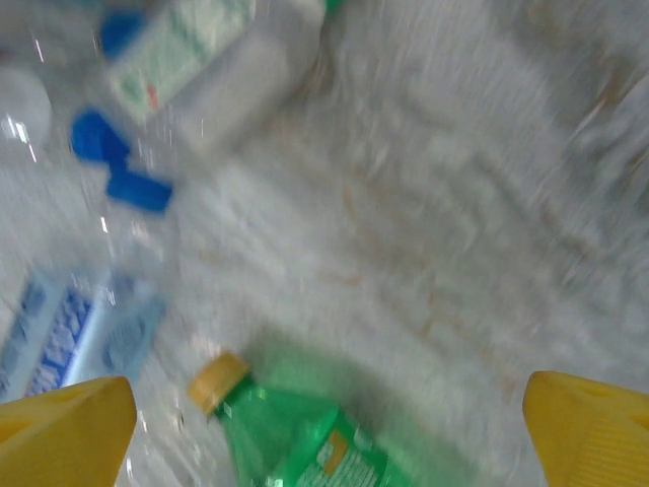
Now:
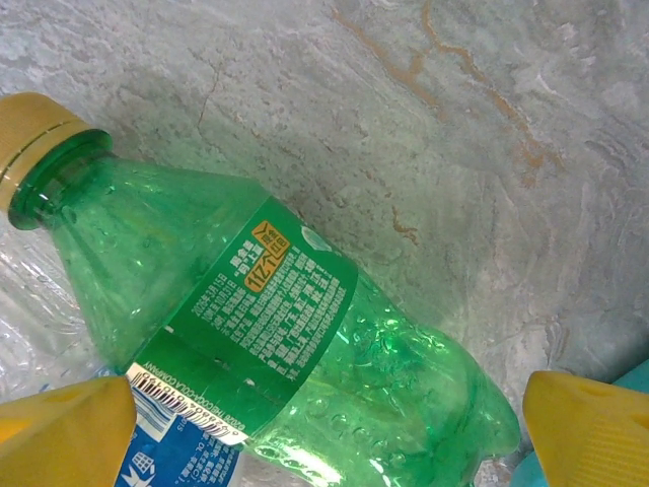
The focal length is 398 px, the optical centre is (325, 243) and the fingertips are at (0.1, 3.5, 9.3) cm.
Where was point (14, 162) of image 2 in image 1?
[216, 390]
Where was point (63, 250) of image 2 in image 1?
[228, 435]
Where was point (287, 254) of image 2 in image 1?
[345, 453]
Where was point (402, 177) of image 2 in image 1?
[421, 393]
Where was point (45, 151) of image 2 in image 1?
[230, 385]
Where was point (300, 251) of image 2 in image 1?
[352, 451]
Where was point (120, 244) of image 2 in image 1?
[257, 436]
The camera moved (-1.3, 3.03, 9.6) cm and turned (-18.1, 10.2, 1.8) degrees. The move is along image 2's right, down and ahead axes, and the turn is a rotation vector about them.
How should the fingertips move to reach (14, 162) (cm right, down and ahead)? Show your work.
In image 1: (216, 390)
Lens distortion: small
With the camera's turn undone = (216, 390) rotated by (18.1, -10.2, -1.8) degrees = (148, 267)
Parallax in x = 148 - 14 = 134 px
Pixels from centre = 148 - 325 = -177 px
Depth = (focal length * move right - pixels from centre * move ahead) / parallax = (398 * (-1.3) - (-177) * 9.6) / 134 = (-517.4 - (-1699.2)) / 134 = 1181.8 / 134 = 8.8 cm
Right of the camera = (x - centre x) * depth / focal length = (14 - 325) * 8.8 / 398 = -6.9 cm
Down from the camera = (y - centre y) * depth / focal length = (162 - 243) * 8.8 / 398 = -1.8 cm
From the fingertips = (right, down, depth) - fingertips = (-6.9, -1.8, 8.8) - (0.1, 3.5, 9.3) = (-7.0, -5.3, -0.5) cm
Between the fingers? no
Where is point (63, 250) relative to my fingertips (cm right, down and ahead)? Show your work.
In image 1: (228, 435)
Lens distortion: small
With the camera's turn undone = (228, 435) rotated by (18.1, -10.2, -1.8) degrees = (166, 306)
Parallax in x = 166 - 63 = 103 px
Pixels from centre = 166 - 325 = -159 px
Depth = (focal length * move right - pixels from centre * move ahead) / parallax = (398 * (-1.3) - (-159) * 9.6) / 103 = (-517.4 - (-1526.4)) / 103 = 1009 / 103 = 9.8 cm
Right of the camera = (x - centre x) * depth / focal length = (63 - 325) * 9.8 / 398 = -6.5 cm
Down from the camera = (y - centre y) * depth / focal length = (250 - 243) * 9.8 / 398 = 0.2 cm
From the fingertips = (right, down, depth) - fingertips = (-6.5, 0.2, 9.8) - (0.1, 3.5, 9.3) = (-6.6, -3.3, 0.5) cm
Between the fingers? no
